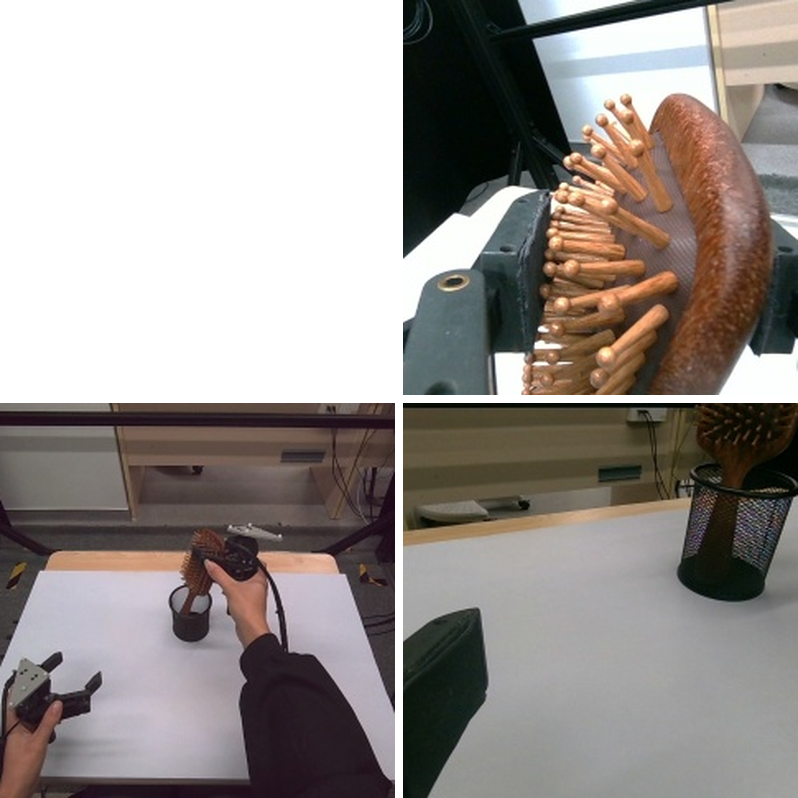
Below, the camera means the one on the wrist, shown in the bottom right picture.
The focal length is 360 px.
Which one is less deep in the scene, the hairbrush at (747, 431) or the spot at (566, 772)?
The spot at (566, 772) is closer.

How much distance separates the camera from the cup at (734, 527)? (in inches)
The camera is 11.0 in from the cup at (734, 527).

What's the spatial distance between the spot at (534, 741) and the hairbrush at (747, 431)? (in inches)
Estimated: 11.1 in.

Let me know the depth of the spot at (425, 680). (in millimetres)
It's about 65 mm away.

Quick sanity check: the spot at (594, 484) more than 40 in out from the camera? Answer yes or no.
yes

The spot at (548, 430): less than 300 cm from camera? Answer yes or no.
yes

